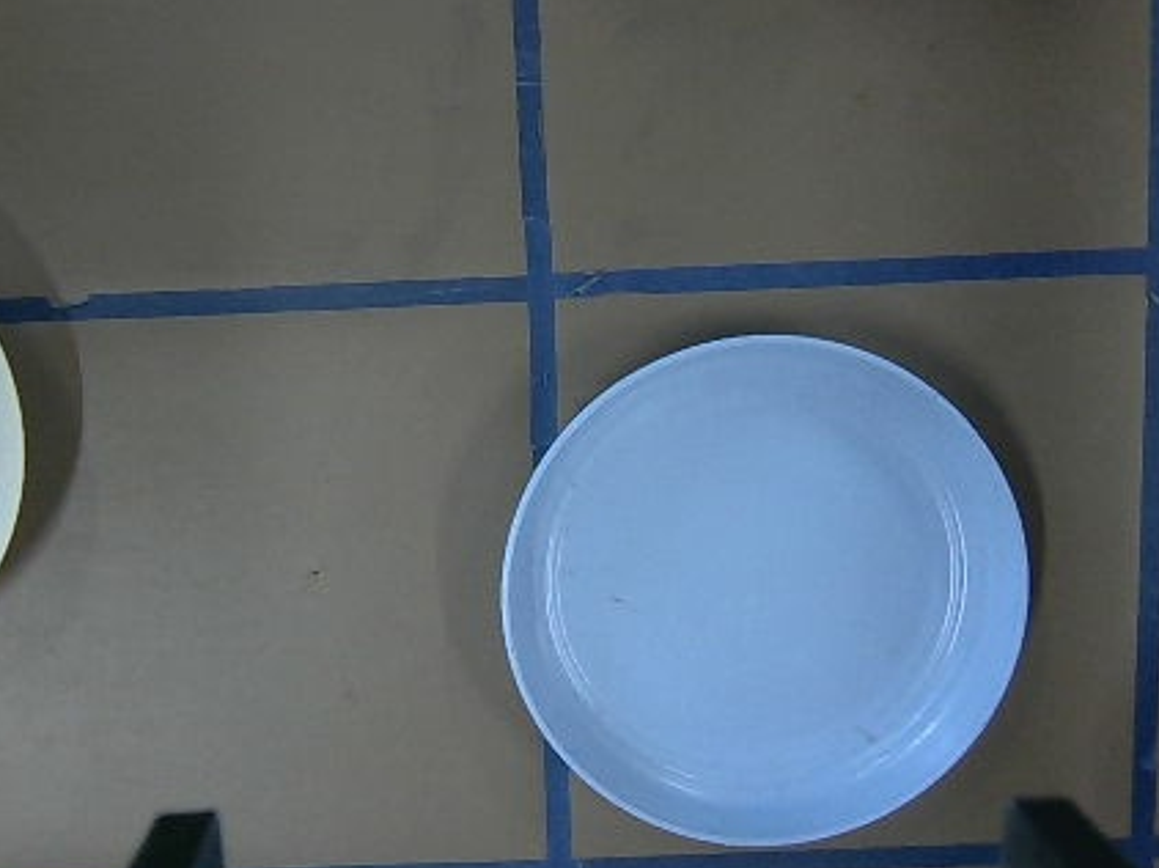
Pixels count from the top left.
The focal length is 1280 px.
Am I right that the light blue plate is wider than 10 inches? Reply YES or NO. NO
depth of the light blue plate 19.6 inches
